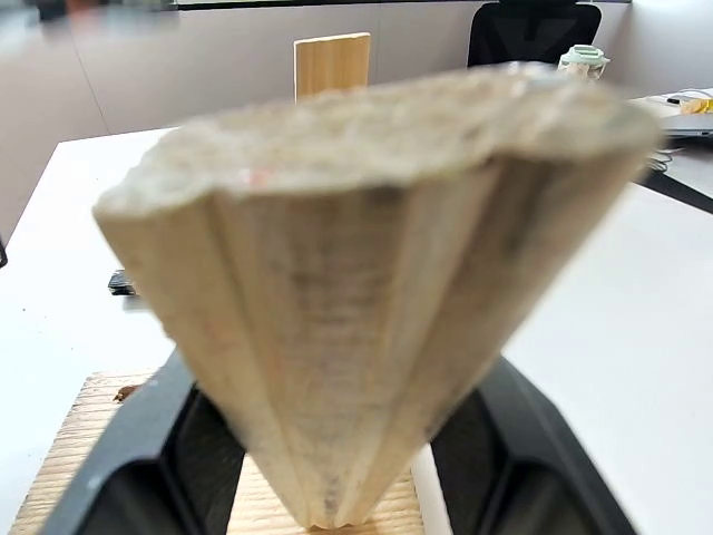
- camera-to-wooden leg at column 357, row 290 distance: 0.045 metres
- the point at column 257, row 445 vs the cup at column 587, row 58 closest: The point at column 257, row 445
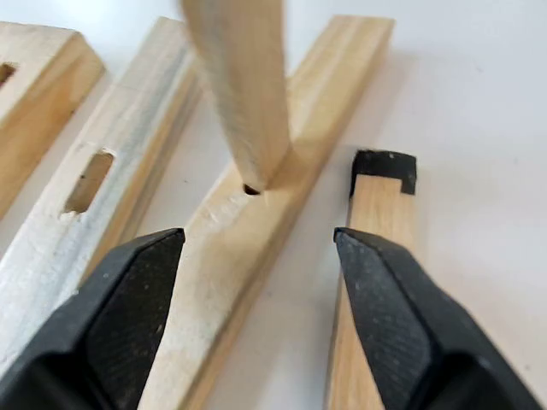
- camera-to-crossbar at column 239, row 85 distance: 0.071 metres
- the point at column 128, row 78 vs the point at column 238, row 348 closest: The point at column 238, row 348
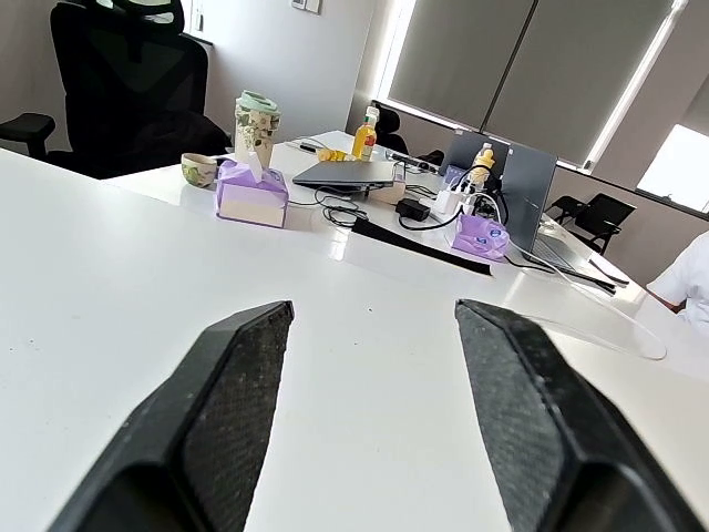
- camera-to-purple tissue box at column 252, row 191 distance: 0.498 metres
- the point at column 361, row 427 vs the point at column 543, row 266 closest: The point at column 361, row 427
